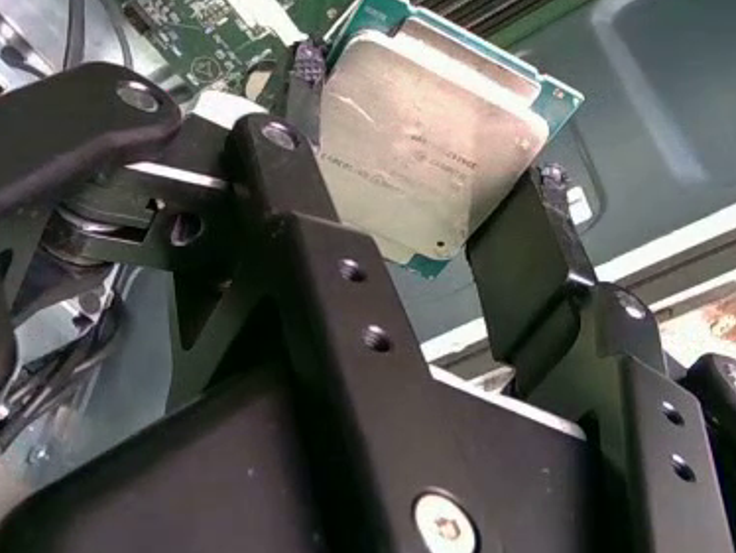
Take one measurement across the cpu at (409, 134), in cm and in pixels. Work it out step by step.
Actual span ≈ 4.2 cm
Opposite edges: (322, 87), (511, 190)
Span in pixels = √((511 − 322)² + (190 − 87)²) = 215 px
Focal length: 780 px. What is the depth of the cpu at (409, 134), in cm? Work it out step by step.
Distance from the camera = focal length × actual span / span in pixels = 780 × 4.2 / 215 = 15.2 cm
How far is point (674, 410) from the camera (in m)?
0.096
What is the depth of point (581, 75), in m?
0.282
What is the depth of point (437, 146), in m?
0.148
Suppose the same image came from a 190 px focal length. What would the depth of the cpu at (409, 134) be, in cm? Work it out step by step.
Distance from the camera = focal length × actual span / span in pixels = 190 × 4.2 / 215 = 3.7 cm
